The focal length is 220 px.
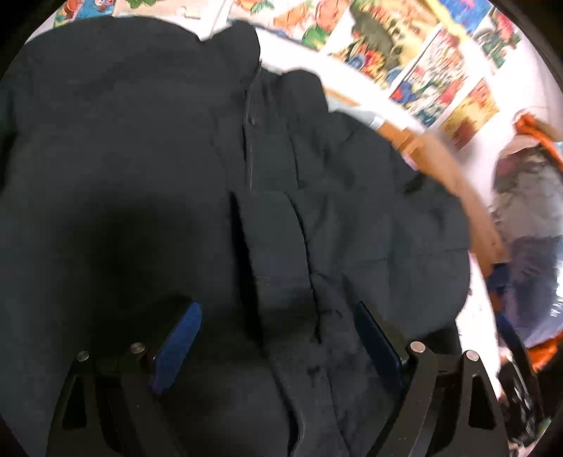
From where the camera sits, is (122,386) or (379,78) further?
(379,78)

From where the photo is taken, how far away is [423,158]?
0.59 m

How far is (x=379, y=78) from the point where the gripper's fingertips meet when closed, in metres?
0.73

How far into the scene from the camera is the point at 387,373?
69 millimetres

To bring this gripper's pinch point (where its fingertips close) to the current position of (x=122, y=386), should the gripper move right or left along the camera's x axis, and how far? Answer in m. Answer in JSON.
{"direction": "left", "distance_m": 0.049}

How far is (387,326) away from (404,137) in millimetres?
785

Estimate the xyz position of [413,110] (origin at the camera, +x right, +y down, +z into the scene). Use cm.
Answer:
(50.4, -49.7, 57.0)

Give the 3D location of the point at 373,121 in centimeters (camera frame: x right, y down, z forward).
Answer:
(26.9, -34.6, 49.5)

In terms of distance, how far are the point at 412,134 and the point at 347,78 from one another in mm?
318

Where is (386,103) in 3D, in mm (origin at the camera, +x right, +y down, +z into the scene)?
(369, -484, 555)

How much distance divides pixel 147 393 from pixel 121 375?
13mm

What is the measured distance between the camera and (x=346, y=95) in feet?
1.77

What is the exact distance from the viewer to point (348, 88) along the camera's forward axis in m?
0.52

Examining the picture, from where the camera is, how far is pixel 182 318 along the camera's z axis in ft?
0.28

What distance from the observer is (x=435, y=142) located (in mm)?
568

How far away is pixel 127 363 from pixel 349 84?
75.0 centimetres

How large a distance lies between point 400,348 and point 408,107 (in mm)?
841

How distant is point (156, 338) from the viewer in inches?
2.78

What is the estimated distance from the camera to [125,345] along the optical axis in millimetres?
81

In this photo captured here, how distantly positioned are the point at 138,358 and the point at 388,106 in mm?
850

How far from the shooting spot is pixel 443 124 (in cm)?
60.2
